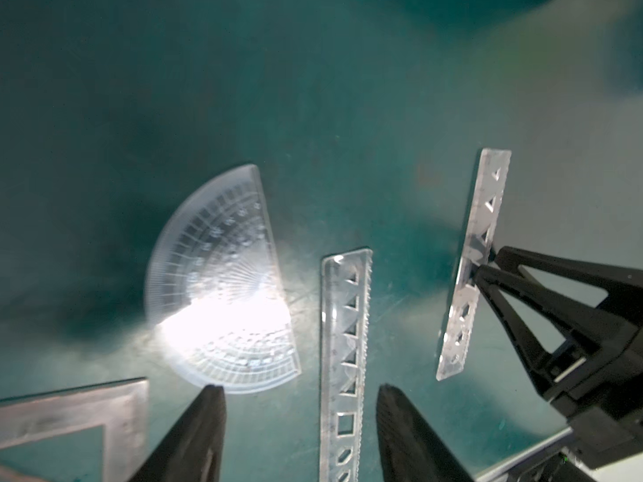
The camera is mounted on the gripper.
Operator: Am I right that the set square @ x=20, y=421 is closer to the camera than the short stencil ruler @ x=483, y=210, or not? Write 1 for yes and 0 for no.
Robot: 1
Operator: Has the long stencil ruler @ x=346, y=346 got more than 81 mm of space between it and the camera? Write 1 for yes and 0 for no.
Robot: 1
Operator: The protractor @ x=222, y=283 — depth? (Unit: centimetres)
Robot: 12.3 cm, roughly.
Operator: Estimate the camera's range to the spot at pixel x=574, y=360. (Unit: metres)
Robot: I'd say 0.172 m.
